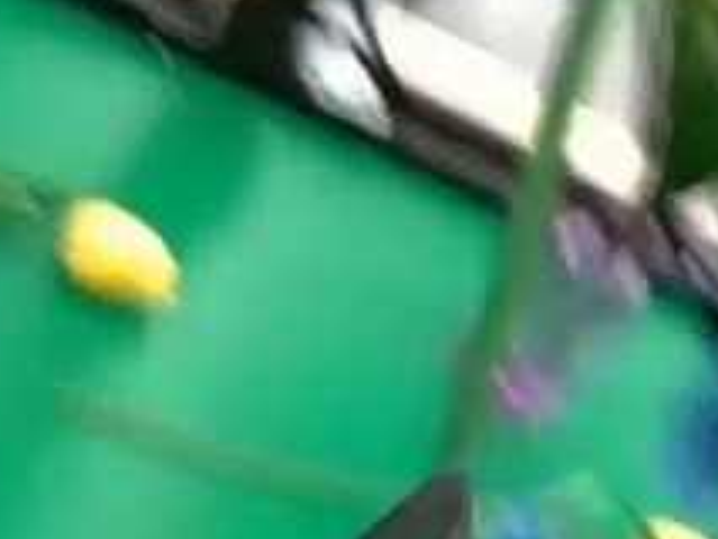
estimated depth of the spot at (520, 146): 77 centimetres.
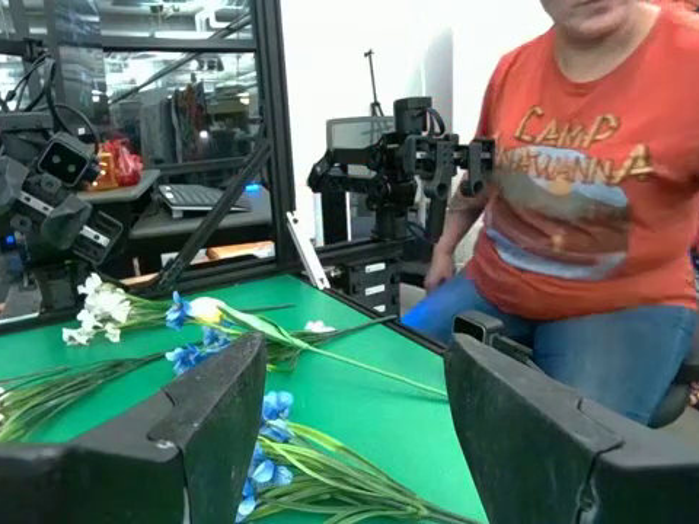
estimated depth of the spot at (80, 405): 45 centimetres.
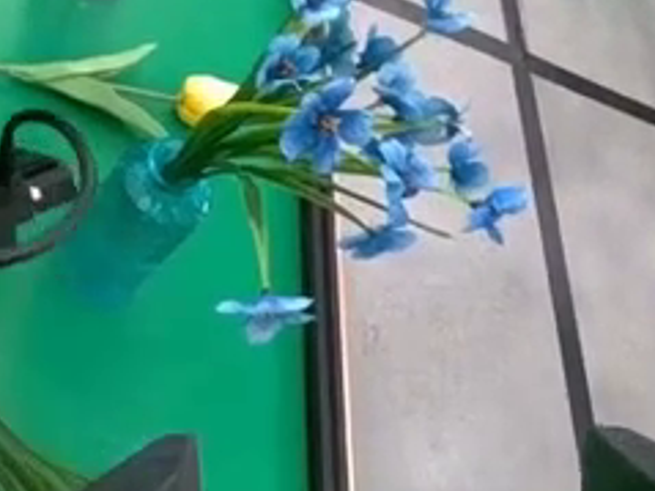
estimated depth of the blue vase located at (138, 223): 48 centimetres.
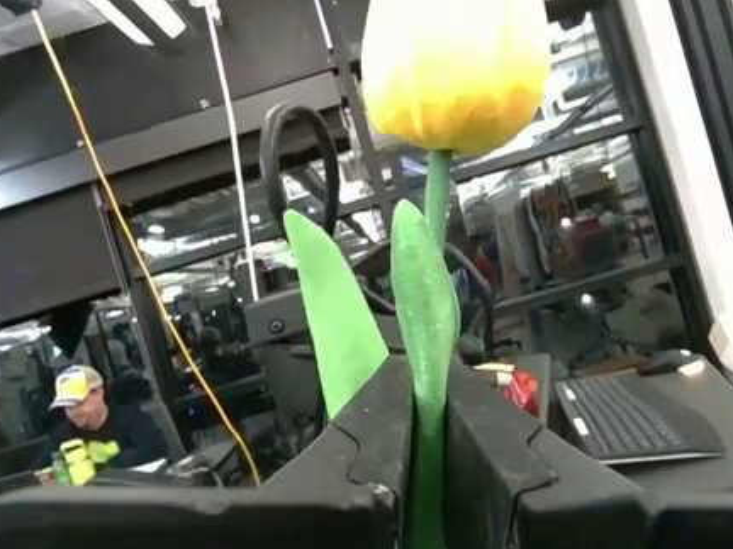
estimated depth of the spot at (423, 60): 9 centimetres.
